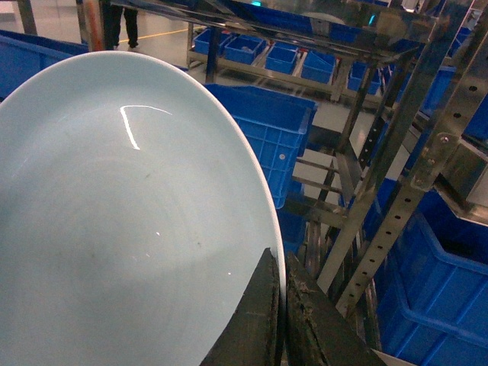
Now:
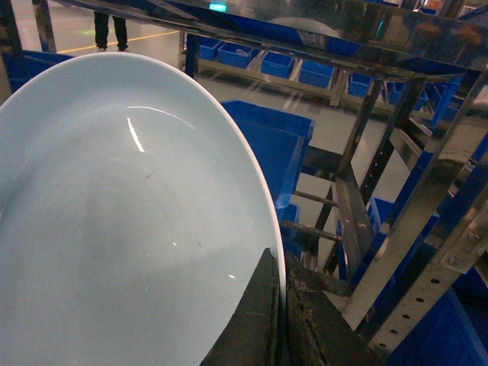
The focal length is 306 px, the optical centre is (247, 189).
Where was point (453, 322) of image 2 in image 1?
[422, 236]
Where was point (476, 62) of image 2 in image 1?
[420, 40]
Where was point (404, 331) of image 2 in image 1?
[387, 245]
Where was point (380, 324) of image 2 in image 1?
[370, 242]
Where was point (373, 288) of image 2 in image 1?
[363, 204]
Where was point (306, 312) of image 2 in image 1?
on the gripper
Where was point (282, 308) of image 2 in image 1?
on the gripper
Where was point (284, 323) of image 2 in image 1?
on the gripper
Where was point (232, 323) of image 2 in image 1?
on the gripper
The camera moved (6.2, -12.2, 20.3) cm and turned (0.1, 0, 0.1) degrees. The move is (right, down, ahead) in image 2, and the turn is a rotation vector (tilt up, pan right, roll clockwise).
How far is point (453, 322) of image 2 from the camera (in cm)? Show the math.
Match in image 1: (422, 236)
Lens distortion: small
With the camera's turn undone = (422, 236) rotated by (-0.1, 0, -0.1) degrees = (422, 236)
Disparity in y = 236 − 322 = -86 px
Pixels from centre = 236 − 189 = 47 px
Depth = (focal length × move down − pixels from centre × move ahead) / disparity = (306 × (-12.2) − 47 × 20.3) / (-86) = (-3733.2 − 954.1) / (-86) = -4687.3 / (-86) = 54.5 cm
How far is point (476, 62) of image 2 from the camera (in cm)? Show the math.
Match in image 1: (420, 40)
Lens distortion: small
With the camera's turn undone = (420, 40) rotated by (-0.1, 0, -0.1) degrees = (420, 40)
Disparity in x = 420 − 476 = -56 px
Pixels from centre = 420 − 247 = 173 px
Depth = (focal length × move right − pixels from centre × move ahead) / disparity = (306 × 6.2 − 173 × 20.3) / (-56) = (1897.2 − 3511.9) / (-56) = -1614.7 / (-56) = 28.8 cm
